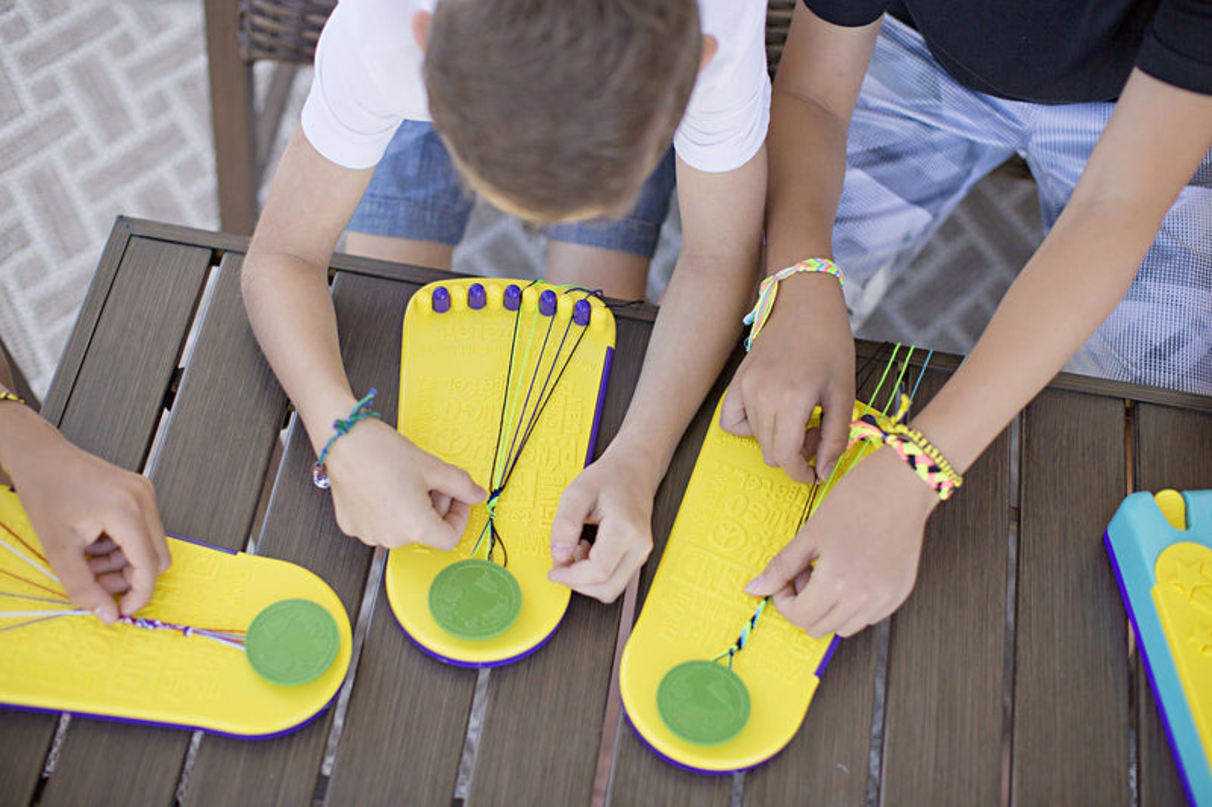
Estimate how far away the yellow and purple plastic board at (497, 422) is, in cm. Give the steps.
Opposite edges: (502, 278), (475, 669)
True size ≈ 34.8 cm
Apparent size = √((502 - 475)² + (669 - 278)²) = 392 px
Focal length ≈ 860 px
Depth = focal length × true size / apparent size = 860 × 34.8 / 392 = 76.3 cm
